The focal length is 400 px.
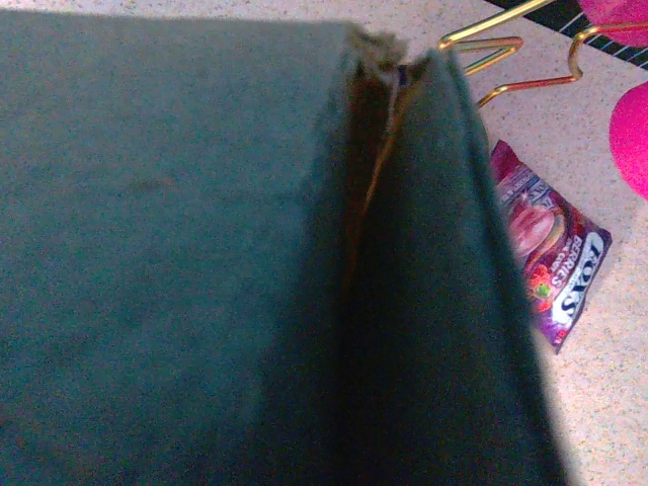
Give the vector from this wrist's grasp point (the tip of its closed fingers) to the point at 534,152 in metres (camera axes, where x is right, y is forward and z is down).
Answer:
(0.212, 0.309, -0.131)

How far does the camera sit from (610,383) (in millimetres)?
397

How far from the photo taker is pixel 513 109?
0.40m

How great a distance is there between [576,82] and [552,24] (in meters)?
0.07

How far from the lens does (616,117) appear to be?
24.8 cm

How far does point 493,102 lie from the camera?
0.40m

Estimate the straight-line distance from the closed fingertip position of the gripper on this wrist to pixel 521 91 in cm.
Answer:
42.0

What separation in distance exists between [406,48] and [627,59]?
0.27m

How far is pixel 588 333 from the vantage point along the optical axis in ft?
1.30

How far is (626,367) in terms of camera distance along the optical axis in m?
0.40

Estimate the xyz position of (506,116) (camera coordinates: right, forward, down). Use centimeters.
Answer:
(18.3, 39.8, -13.2)

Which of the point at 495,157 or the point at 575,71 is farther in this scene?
the point at 575,71

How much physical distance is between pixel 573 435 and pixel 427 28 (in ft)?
1.39

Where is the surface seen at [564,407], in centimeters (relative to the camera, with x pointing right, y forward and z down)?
(23.3, 38.3, 15.7)

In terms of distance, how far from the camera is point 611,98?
43.2cm

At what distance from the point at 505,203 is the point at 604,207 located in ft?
0.48

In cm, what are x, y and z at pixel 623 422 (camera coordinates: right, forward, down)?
(30.1, 39.6, 17.7)

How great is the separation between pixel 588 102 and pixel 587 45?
0.218 feet

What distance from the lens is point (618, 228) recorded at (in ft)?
1.37

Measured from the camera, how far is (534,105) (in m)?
0.41

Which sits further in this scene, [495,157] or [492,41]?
[492,41]

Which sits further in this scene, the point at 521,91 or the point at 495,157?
the point at 521,91

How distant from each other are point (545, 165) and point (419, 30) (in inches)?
7.31
